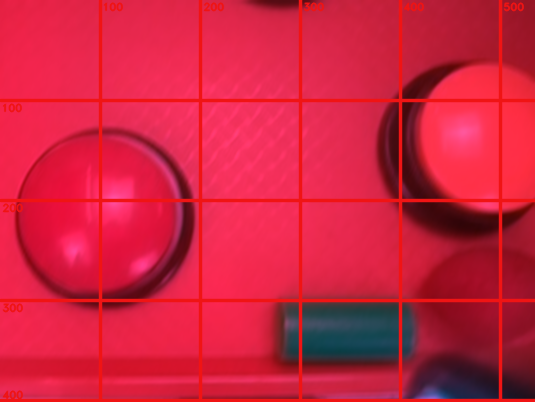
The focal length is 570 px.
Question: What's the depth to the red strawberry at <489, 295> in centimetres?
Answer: 26.8

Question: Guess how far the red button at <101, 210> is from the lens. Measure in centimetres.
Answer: 24.9

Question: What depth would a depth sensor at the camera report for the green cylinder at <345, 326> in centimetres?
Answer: 26.3

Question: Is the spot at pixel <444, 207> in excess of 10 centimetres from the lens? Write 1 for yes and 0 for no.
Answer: 1

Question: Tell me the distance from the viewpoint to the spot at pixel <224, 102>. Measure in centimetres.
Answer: 29.7

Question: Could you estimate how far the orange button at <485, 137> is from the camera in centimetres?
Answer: 27.4

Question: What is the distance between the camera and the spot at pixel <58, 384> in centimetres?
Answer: 25.3

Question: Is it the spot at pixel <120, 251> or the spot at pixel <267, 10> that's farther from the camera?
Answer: spot at pixel <267, 10>

